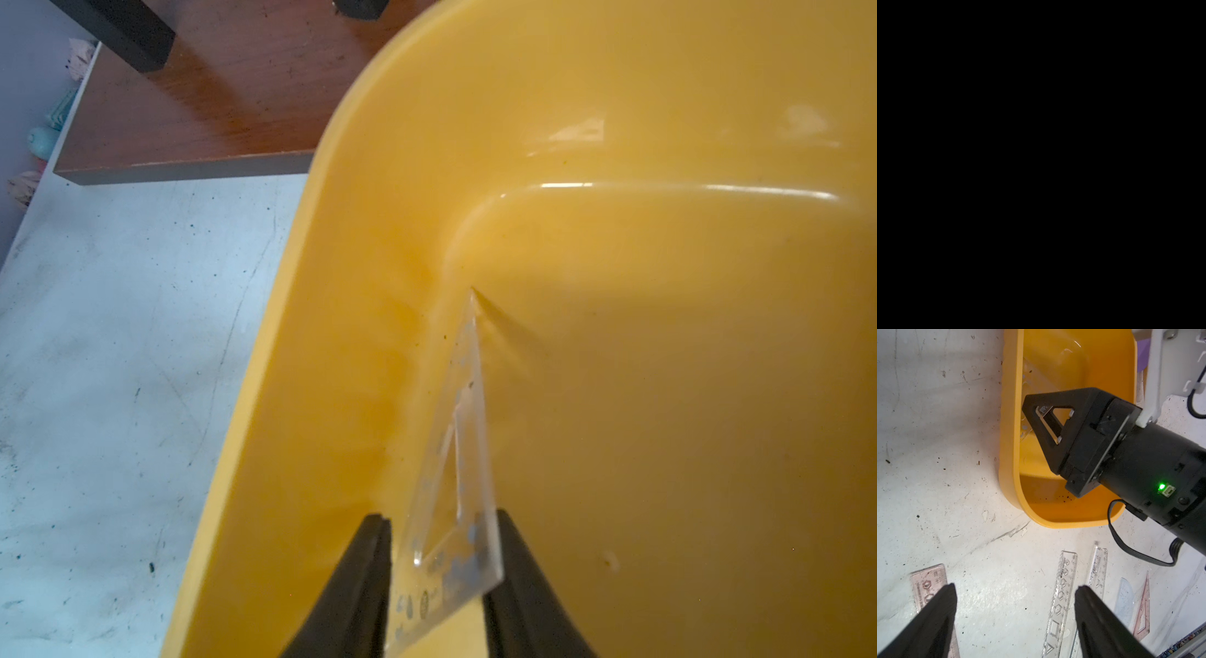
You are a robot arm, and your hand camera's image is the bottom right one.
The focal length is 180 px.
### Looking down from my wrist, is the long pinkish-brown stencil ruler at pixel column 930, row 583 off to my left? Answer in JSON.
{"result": true}

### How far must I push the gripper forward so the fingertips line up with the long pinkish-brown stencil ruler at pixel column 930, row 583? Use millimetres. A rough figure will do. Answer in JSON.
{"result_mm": 62}

